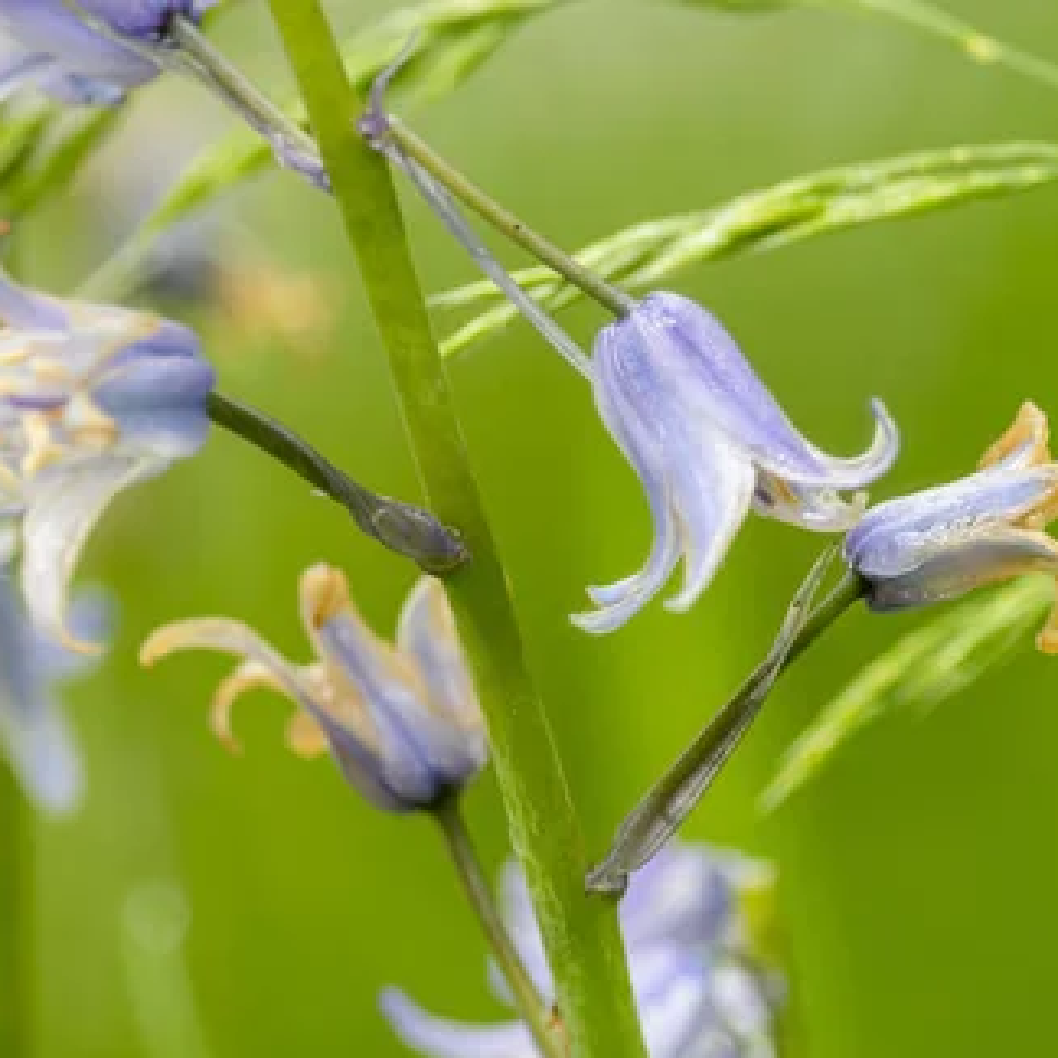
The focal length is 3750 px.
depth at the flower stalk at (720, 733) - 20.9 cm.
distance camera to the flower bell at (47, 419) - 21.3 cm.
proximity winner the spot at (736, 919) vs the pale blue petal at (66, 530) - The pale blue petal at (66, 530).
